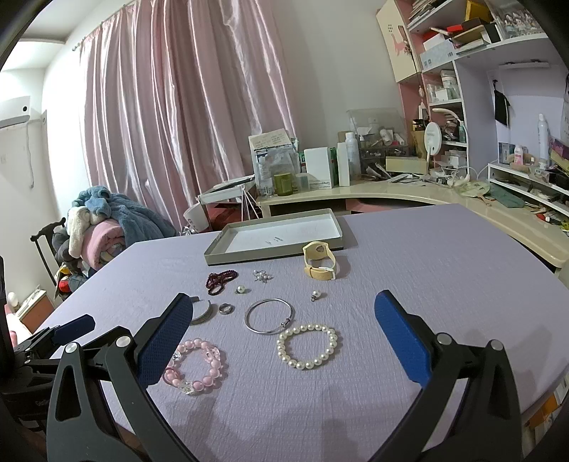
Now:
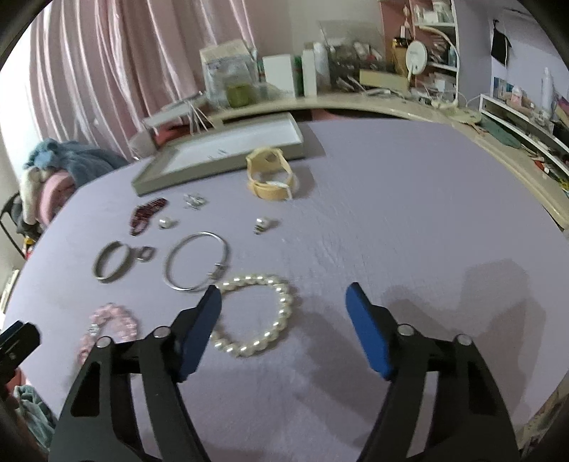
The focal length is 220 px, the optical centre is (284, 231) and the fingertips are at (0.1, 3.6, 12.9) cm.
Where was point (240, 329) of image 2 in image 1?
[304, 355]
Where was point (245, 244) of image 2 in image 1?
[305, 307]
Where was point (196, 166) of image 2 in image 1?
[259, 249]
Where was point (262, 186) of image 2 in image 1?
[315, 269]
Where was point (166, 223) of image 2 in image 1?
[242, 289]
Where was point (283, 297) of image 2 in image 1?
[331, 336]
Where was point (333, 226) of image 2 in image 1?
[363, 296]
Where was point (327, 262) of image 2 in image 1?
[358, 317]
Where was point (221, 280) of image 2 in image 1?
[290, 328]
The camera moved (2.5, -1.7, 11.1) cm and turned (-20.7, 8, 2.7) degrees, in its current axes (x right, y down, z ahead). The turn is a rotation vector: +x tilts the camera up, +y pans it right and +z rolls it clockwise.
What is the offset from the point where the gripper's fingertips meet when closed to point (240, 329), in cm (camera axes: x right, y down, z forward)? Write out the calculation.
In image 1: (304, 355)
Lens distortion: too large to triangulate
Depth ~ 14.2 cm
Right of the camera ~ -3.1 cm
Down from the camera ~ 7.0 cm
Offset = (right, down, depth) - fingertips = (-3.1, 7.0, 14.2) - (0.1, 3.6, 12.9) = (-3.2, 3.4, 1.3) cm
Between the fingers? no
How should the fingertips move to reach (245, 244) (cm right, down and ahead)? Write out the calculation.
In image 1: (305, 307)
Lens distortion: too large to triangulate
Depth ~ 20.3 cm
Right of the camera = (x - centre x) * depth / focal length = (245 - 284) * 20.3 / 220 = -3.6 cm
Down from the camera = (y - centre y) * depth / focal length = (244 - 231) * 20.3 / 220 = 1.2 cm
Offset = (right, down, depth) - fingertips = (-3.6, 1.2, 20.3) - (0.1, 3.6, 12.9) = (-3.7, -2.4, 7.4) cm
Between the fingers? no
